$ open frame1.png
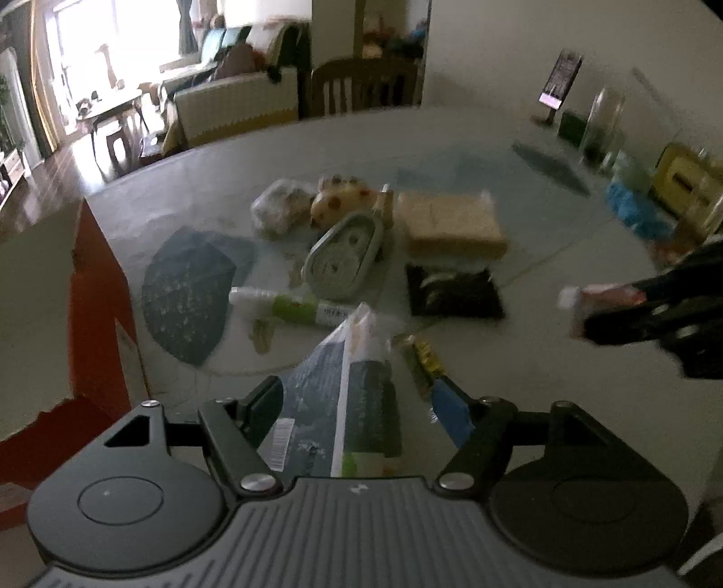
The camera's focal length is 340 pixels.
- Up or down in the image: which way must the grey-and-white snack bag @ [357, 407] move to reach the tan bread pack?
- up
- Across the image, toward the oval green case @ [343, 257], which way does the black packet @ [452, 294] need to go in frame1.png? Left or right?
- left
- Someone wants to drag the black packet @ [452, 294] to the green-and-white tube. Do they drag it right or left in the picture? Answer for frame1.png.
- left
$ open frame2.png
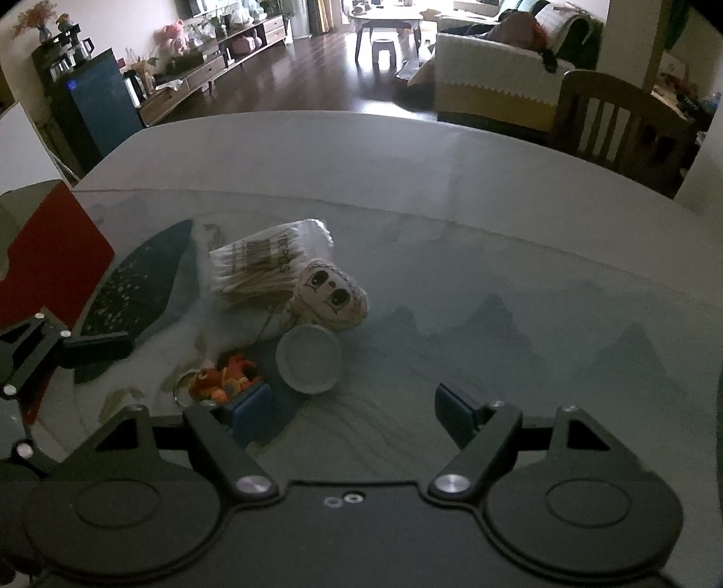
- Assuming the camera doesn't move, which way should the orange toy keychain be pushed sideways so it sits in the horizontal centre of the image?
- right
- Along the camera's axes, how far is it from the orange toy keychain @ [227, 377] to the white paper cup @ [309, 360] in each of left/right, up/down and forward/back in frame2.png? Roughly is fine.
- right 0.05 m, then up 0.01 m, then back 0.00 m
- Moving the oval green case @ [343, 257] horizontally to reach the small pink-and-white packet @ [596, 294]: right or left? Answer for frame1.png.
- right
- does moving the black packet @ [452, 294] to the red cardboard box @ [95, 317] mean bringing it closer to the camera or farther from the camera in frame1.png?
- closer
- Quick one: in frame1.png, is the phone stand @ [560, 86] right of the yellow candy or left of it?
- right
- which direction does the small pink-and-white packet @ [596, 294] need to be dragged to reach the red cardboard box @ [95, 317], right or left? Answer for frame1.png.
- left
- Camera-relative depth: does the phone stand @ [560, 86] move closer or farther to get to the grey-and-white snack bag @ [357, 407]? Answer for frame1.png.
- closer
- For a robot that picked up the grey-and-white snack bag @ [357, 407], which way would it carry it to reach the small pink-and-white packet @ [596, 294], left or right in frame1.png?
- right
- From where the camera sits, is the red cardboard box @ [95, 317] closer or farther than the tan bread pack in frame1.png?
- closer
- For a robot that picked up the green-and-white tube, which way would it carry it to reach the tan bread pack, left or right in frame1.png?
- right
